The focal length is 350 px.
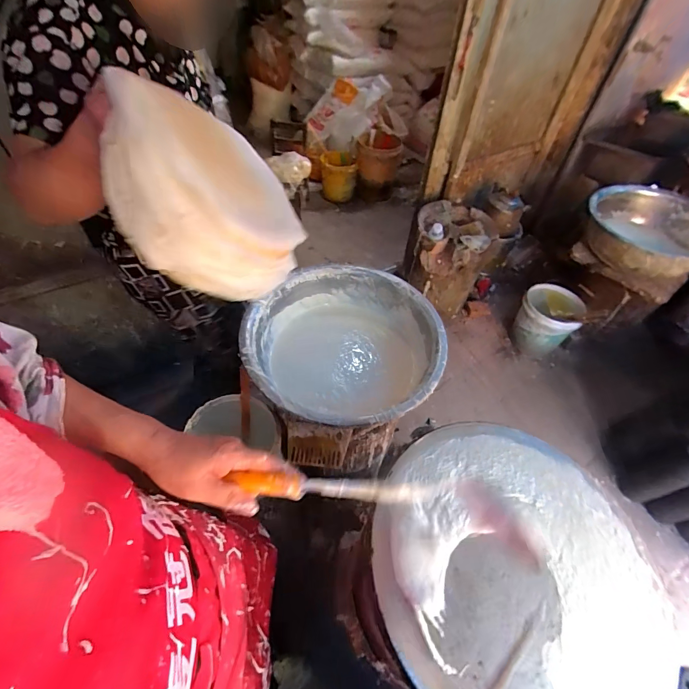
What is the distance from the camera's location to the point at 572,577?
17.30 inches

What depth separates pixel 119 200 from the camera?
0.442m

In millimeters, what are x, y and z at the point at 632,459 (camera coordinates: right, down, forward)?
(1089, 435, 1326)

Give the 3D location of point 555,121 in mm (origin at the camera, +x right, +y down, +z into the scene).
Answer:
(1166, -1232, 1936)

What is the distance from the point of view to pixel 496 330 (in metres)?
1.834

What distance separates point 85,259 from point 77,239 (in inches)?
2.86

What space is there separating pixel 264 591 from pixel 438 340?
64.6cm

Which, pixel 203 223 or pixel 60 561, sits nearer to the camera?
pixel 60 561

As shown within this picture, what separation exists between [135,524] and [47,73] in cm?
67.1

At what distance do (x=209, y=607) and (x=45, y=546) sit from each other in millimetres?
238

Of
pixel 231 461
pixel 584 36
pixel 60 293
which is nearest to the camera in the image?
pixel 231 461

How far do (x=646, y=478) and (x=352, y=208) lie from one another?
2.214 meters

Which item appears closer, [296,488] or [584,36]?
[296,488]

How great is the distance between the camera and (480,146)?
5.759ft

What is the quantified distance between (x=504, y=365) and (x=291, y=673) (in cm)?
149.2

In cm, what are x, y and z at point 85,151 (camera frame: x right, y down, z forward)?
(-41.3, -30.7, 55.9)

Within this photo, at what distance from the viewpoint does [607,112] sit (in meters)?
1.938

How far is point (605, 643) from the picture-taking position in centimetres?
40.8

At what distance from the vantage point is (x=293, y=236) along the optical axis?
0.608m

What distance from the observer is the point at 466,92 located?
1.572 metres

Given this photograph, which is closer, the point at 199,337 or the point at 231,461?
the point at 231,461

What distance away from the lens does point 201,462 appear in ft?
1.081

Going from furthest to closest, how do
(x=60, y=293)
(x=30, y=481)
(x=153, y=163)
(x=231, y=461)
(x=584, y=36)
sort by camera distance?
(x=584, y=36), (x=60, y=293), (x=153, y=163), (x=231, y=461), (x=30, y=481)
